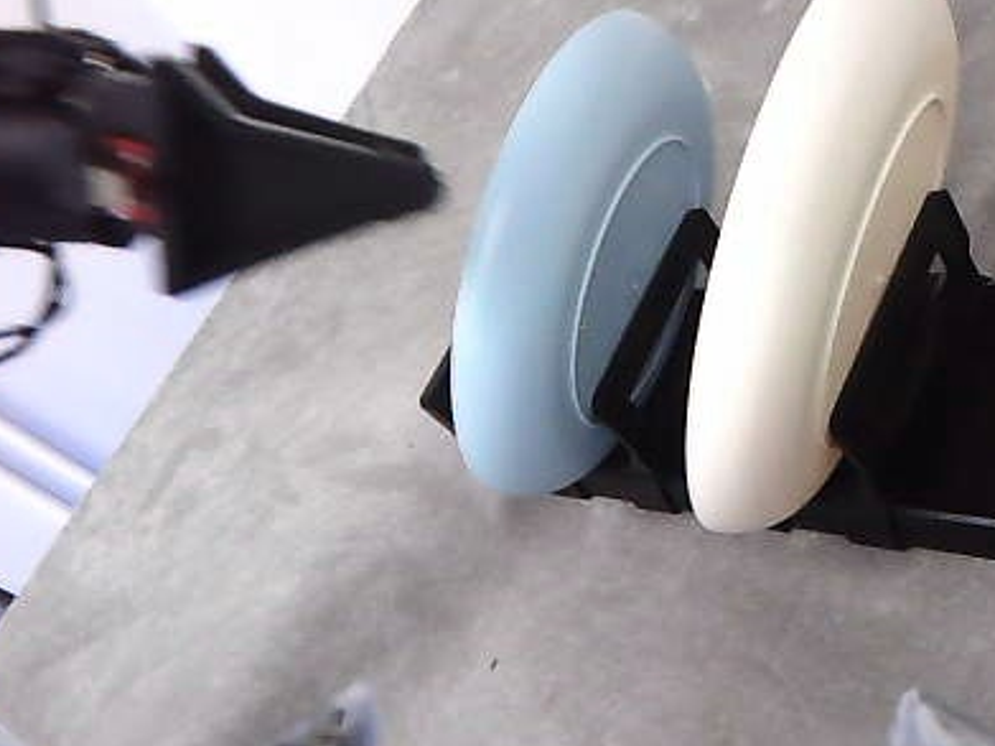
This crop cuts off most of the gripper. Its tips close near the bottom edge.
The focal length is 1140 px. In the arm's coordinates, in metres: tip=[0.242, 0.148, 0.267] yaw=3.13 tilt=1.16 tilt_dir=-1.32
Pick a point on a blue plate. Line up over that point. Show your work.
Blue plate: at (601, 171)
Spot straight below the gripper: below the picture
Gap right in the picture ~ -0.066 m
Gap up in the picture ~ 0.281 m
Picture right, in the arm's axes = (cos(yaw), sin(yaw)) = (cos(3.13), sin(3.13)) = (-1.000, 0.012)
Picture up, in the arm's axes = (-sin(yaw), cos(yaw)) = (-0.012, -1.000)
Move = gap right * picture right + gap up * picture up = -0.066 * (-1.000, 0.012) + 0.281 * (-0.012, -1.000) = (0.063, -0.282) m
New position = tip + move = (0.242, 0.148) + (0.063, -0.282) = (0.305, -0.134) m
Distance to move = sqrt(0.063**2 + (-0.282)**2) = 0.289 m
Lined up before the move (within 0.02 m)? 0.289 >= 0.02, so no
